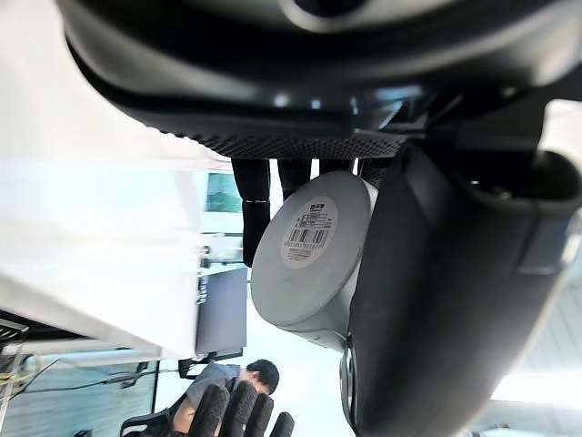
depth at the surface at (396, 92) (centimetres) = 4.5
depth at the surface at (399, 351) (centimetres) = 5.3
depth at the surface at (351, 116) (centimetres) = 5.0
depth at the surface at (389, 248) (centimetres) = 5.2
depth at the surface at (243, 174) (centimetres) = 12.2
depth at the surface at (427, 381) (centimetres) = 5.3
line length the surface at (427, 381) to the surface at (399, 351) (centimetres) = 0.8
the surface at (351, 116) / the surface at (374, 191) distance (centimetres) = 4.5
